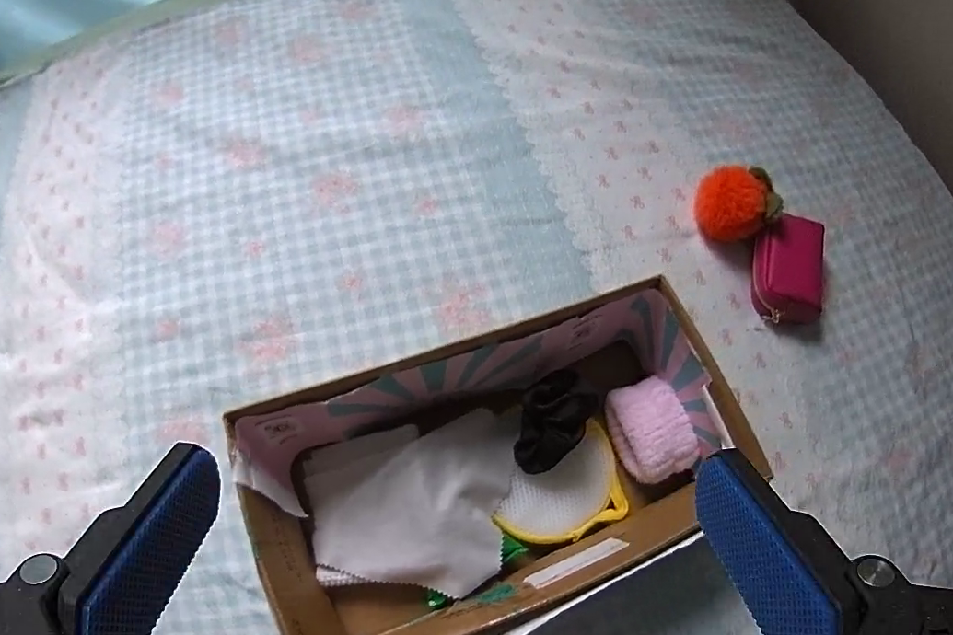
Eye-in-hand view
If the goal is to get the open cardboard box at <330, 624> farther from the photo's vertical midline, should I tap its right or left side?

right

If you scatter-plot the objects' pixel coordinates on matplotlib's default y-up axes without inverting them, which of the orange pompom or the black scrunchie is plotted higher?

the black scrunchie

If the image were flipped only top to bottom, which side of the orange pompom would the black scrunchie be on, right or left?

left

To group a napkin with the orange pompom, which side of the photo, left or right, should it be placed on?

right

